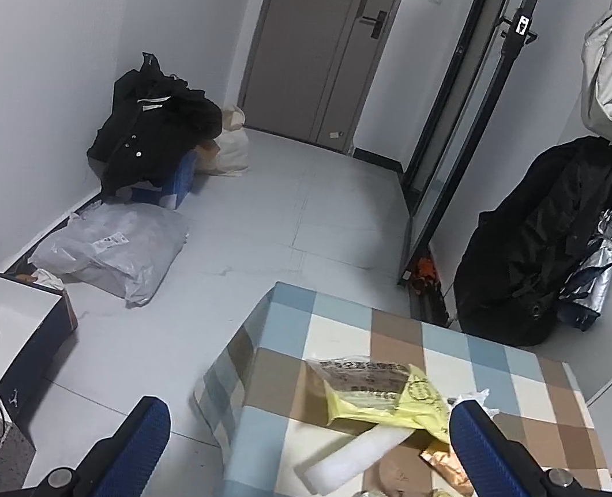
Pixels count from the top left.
1. What's the distance between the surface at (92,132) and the surface at (293,411) in inches? Return JSON.
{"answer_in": 43.2}
2. the camera and the surface at (322,165) less than 70 in apart? Return JSON.
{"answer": false}
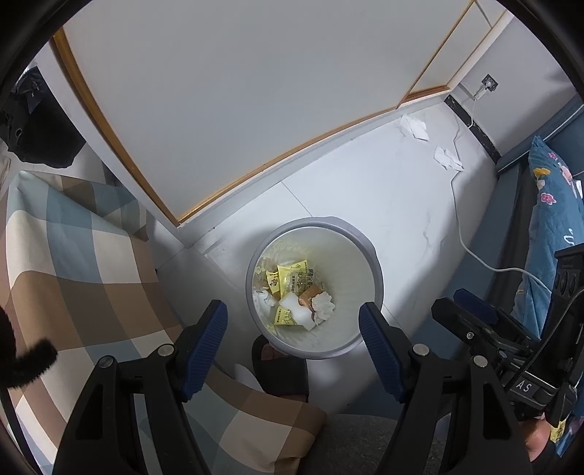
3. What's the distance between the surface at (428,227) and the surface at (224,350) in inches? Return JSON.
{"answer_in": 27.1}
4. the camera and the surface at (353,319) less than 21 in apart? Return JSON.
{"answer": true}
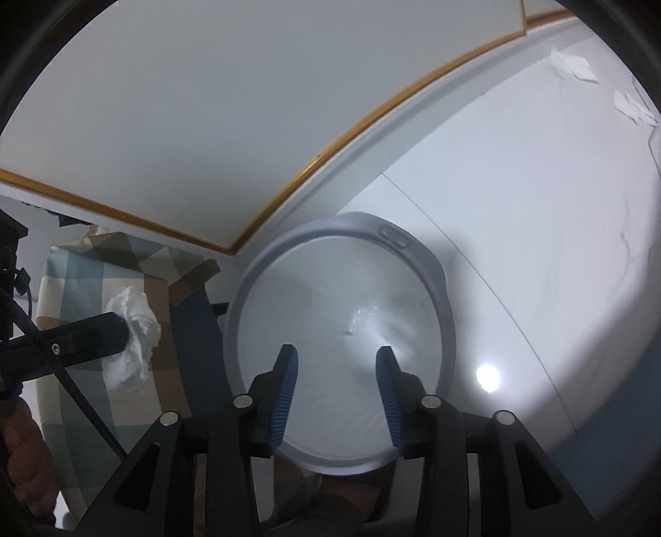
5. What's the distance between the surface at (359,104) and the surface at (163,378) in inches? Return JSON.
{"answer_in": 17.0}
6. the camera and the surface at (277,79) less than 3 in apart? Return JSON.
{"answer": false}
